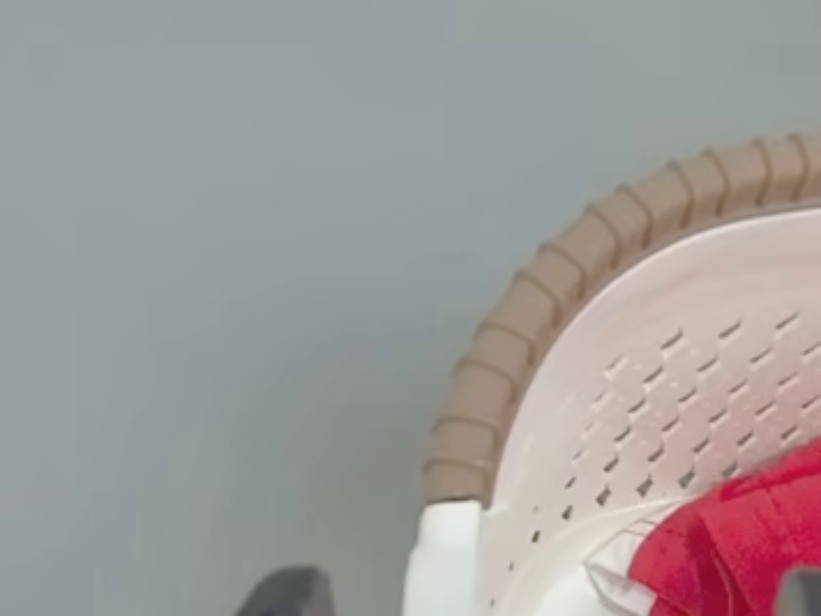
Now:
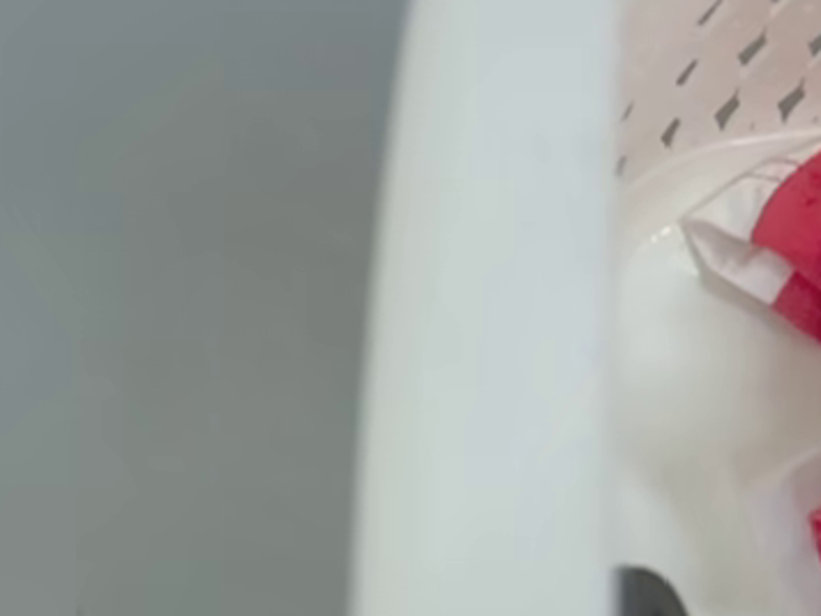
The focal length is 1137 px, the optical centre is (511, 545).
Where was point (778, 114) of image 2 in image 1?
[638, 494]
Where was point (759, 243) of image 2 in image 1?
[633, 578]
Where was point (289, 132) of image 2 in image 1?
[318, 513]
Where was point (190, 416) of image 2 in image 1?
out of view
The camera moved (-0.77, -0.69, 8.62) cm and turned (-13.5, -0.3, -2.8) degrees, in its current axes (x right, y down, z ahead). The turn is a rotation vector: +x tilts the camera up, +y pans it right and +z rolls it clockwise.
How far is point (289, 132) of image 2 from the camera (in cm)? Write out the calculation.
Match in image 1: (318, 513)
Lens distortion: small
Corrected for the turn = (318, 513) rotated by (13.5, 0.3, 2.8) degrees = (326, 228)
Parallax in y = 228 - 132 = 96 px
Pixels from centre = 228 - 545 = -317 px
Depth = (focal length * move down - pixels from centre * move ahead) / parallax = (1137 * (-0.69) - (-317) * 8.62) / 96 = (-784.53 - (-2732.54)) / 96 = 1948.01 / 96 = 20.3 cm
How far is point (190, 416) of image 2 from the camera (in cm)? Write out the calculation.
Match in image 1: out of view, so can't triangulate
Depth ≈ 19.6 cm
